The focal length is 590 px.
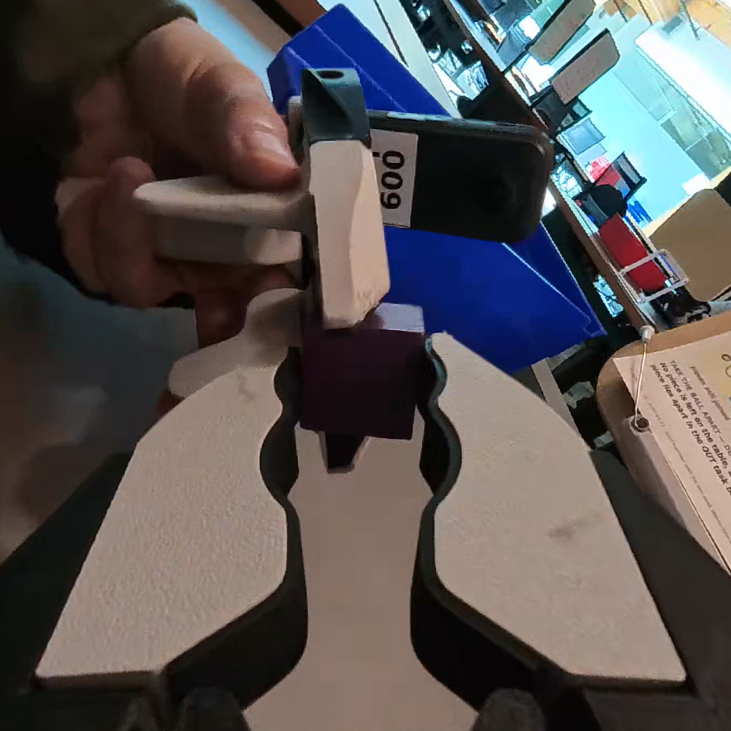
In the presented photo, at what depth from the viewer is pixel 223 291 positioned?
201 millimetres

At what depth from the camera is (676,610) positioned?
0.069 m

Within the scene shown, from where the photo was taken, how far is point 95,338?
235mm

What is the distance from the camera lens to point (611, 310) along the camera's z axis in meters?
2.122

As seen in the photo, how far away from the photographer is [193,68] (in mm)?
187

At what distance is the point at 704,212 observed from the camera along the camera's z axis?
193.9 centimetres

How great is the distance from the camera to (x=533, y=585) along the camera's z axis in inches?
2.82

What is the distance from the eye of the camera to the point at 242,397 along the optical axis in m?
0.106

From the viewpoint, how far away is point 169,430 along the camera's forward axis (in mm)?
97
